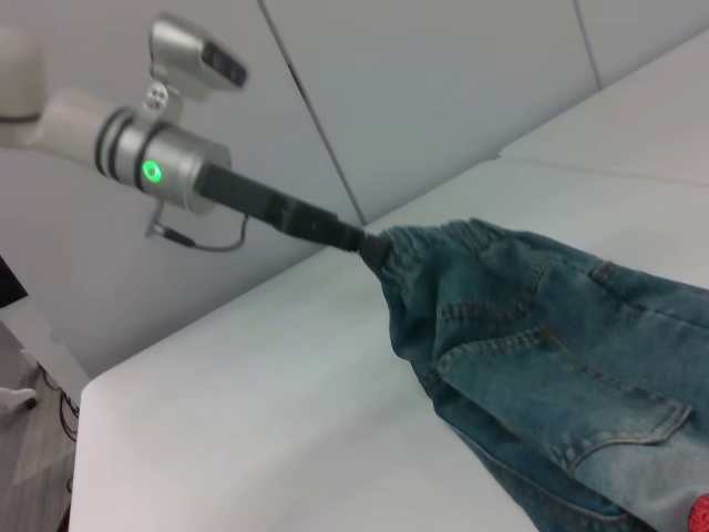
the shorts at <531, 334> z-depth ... 19 in
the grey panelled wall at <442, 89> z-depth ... 33 in
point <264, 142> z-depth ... 31 in
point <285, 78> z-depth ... 31 in
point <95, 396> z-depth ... 30 in
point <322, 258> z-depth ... 34 in
